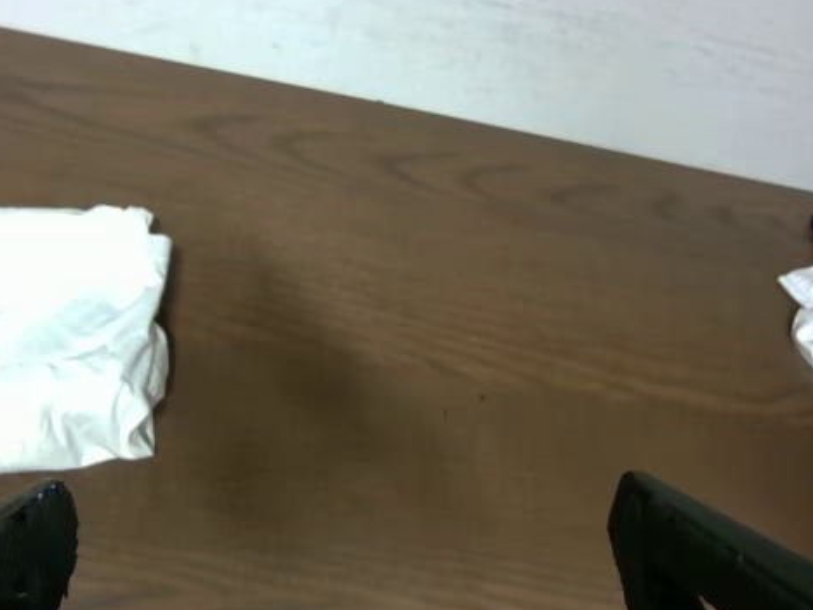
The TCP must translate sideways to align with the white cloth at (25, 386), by nineteen centimetres left.
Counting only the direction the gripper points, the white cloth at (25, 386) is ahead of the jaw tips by twenty-two centimetres.
